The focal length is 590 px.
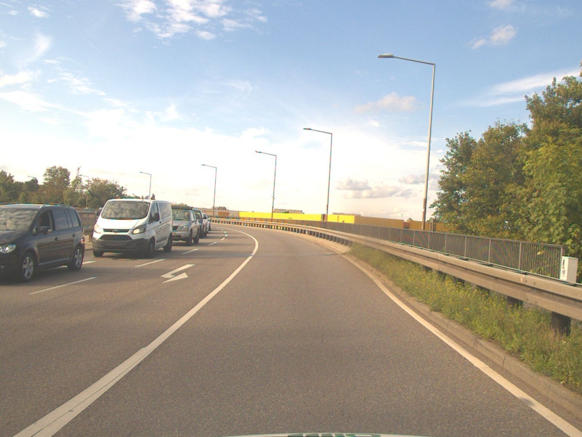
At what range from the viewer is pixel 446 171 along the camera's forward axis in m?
28.7

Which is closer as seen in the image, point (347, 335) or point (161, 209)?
point (347, 335)

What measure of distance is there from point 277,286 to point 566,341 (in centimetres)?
736

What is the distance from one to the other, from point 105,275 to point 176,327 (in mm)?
7087

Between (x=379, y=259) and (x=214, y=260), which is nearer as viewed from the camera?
(x=379, y=259)

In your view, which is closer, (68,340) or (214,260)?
(68,340)

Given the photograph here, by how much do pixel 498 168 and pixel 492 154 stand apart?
4.44m

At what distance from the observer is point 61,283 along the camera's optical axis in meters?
12.6

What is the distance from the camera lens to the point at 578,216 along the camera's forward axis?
1301 centimetres

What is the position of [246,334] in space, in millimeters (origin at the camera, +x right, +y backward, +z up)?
(-585, -7641, -1437)

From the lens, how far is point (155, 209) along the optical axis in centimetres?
2150

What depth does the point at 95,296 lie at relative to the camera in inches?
430

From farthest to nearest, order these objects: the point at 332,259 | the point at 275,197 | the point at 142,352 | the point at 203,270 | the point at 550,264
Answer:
the point at 275,197 > the point at 332,259 > the point at 203,270 > the point at 550,264 > the point at 142,352

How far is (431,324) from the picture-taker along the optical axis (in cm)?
849

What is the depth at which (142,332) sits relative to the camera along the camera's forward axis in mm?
7716

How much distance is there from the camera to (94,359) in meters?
6.22

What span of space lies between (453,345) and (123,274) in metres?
9.82

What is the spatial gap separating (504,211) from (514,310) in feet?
59.8

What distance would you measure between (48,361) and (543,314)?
19.2ft

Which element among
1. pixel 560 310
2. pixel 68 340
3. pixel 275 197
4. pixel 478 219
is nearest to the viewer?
pixel 560 310

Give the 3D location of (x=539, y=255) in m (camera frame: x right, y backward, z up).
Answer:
(5.94, -13.93, -0.85)

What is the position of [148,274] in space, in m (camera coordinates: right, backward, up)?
(-3.58, -14.91, -1.35)

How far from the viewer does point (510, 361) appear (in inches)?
238
